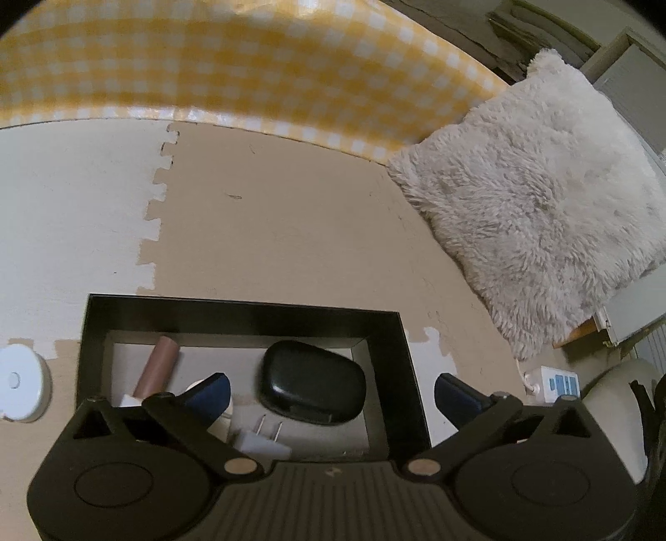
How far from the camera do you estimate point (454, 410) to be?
0.12 metres

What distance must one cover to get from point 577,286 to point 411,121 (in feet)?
1.06

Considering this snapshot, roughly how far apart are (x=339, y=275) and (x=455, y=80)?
0.31 m

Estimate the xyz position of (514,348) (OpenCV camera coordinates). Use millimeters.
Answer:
(259, 64, 383)

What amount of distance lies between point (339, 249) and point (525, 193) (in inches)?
9.44

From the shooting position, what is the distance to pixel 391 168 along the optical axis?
43.7 cm

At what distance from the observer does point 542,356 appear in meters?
0.43

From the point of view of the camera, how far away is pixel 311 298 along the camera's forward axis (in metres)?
0.28

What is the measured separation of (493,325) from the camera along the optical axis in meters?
0.39

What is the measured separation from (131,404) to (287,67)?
0.35 m

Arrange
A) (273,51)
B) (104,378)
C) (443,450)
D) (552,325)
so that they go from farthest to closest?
(552,325) → (273,51) → (104,378) → (443,450)

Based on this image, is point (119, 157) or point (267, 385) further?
point (119, 157)

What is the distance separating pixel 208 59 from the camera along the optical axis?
0.778ft

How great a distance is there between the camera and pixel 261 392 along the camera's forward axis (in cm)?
19.3

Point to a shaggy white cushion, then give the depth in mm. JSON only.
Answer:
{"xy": [533, 200], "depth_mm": 304}

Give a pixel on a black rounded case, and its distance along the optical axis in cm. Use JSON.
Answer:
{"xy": [312, 387], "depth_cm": 20.1}

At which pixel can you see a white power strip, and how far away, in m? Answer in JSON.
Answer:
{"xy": [558, 381], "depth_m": 0.379}

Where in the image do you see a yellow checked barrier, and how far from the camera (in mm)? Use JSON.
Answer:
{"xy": [229, 75], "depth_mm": 269}

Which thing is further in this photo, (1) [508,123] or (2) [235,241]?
(1) [508,123]

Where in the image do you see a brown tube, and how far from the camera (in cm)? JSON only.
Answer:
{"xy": [158, 366], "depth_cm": 16.9}

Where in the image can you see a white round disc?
[19,383]

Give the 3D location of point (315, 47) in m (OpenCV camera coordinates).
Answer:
(-0.017, -0.272, 0.248)

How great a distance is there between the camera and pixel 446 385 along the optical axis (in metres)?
0.12
